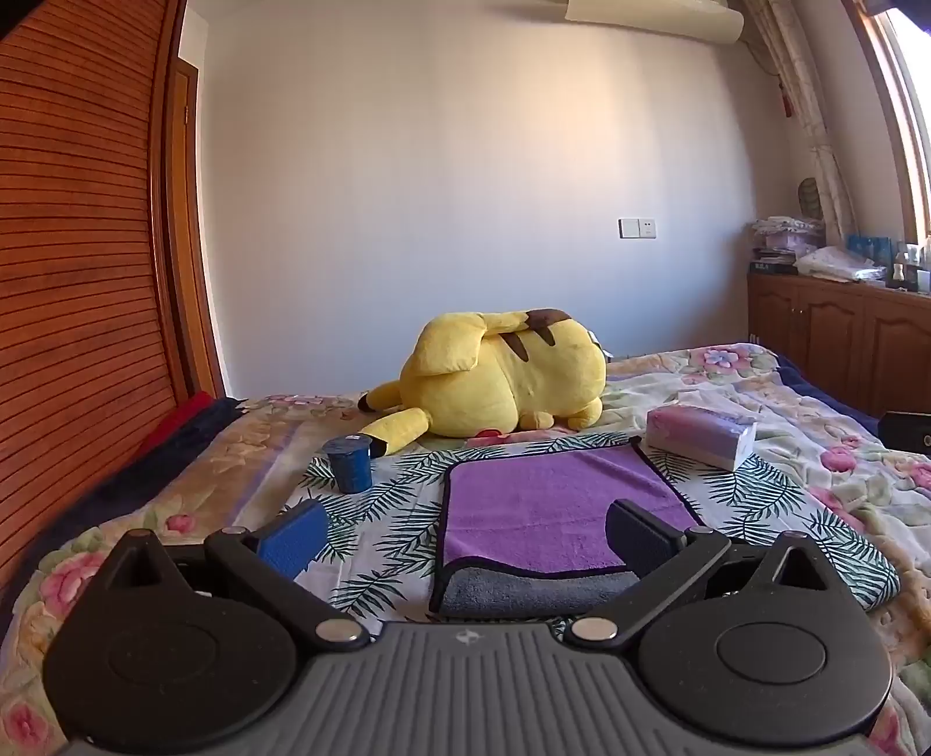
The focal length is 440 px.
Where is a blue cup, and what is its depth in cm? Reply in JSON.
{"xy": [349, 463], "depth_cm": 54.8}
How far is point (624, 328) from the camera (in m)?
1.762
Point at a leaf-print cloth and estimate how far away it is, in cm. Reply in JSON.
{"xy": [401, 529], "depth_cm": 47.1}
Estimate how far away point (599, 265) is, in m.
1.685
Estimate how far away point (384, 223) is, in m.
1.624
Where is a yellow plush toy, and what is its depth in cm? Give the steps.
Location: (501, 378)
Endpoints: (399, 377), (606, 370)
Apparent span = sqrt((606 - 399)**2 + (377 - 370)**2) = 207 px
Actual span ~ 37.6 cm
Depth = focal length * actual span / apparent span = 440 * 37.6 / 207 = 79.9 cm
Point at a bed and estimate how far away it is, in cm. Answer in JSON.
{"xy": [815, 442], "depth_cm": 56.9}
